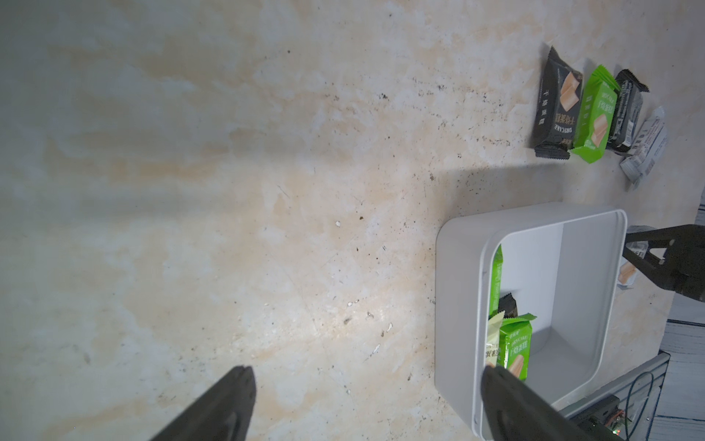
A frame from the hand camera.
Question: In this shot, which object is farther from the gripper's fingertips, the white packet at (632, 166) or the small green packet at (598, 104)?
Answer: the white packet

Question: Quick check: is the black packet at (561, 80) left or right of the hand in the frame?
Answer: right

Question: On the screen, which way vertically is the black packet at (561, 80) from the white packet at (632, 166)? Up or down?
Answer: up

Question: If the gripper travels 44cm the way it's pointing, do its fingertips stop short of the point level with the black packet at (561, 80)?
Answer: no

